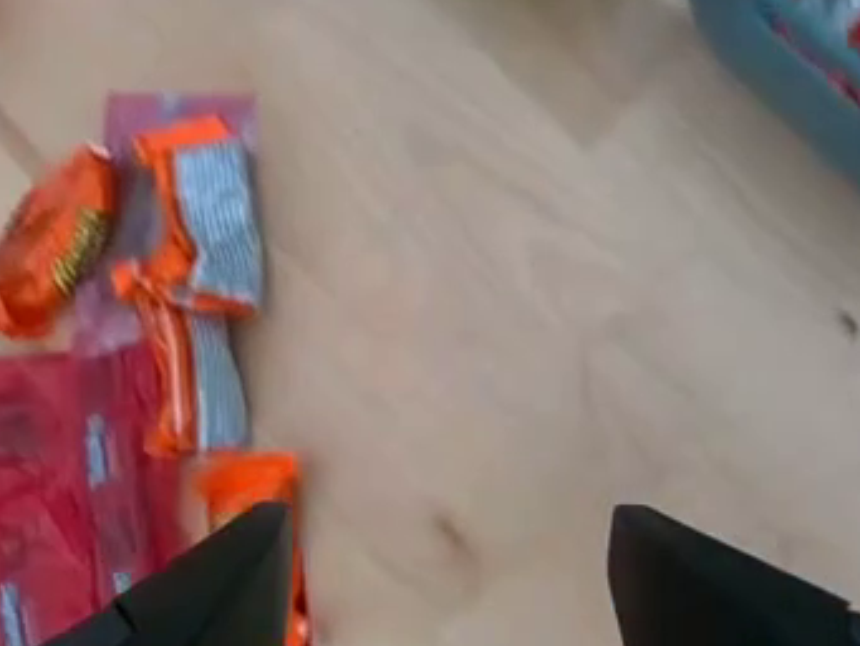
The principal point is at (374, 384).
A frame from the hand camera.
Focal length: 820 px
- How far is the orange packet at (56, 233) from the closed-fingertip point along each camera axis (x right, y down, z forward)? Report x, y, z in cm, measured from the fingertips.
= [-12.7, -7.4, 18.8]
